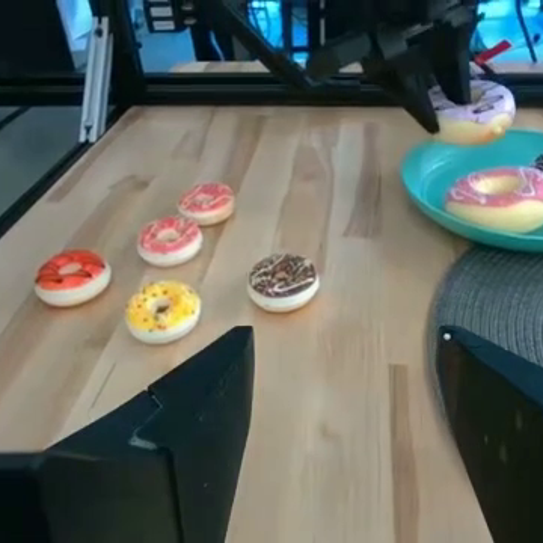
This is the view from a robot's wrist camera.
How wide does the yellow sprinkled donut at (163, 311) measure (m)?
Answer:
roughly 0.045 metres
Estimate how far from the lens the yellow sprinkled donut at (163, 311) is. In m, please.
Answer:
It's about 0.319 metres away.
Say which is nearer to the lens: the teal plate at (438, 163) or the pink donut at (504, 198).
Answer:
The nearer one is the pink donut.
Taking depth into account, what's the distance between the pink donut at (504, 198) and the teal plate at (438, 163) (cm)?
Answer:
The distance is about 12.4 centimetres.
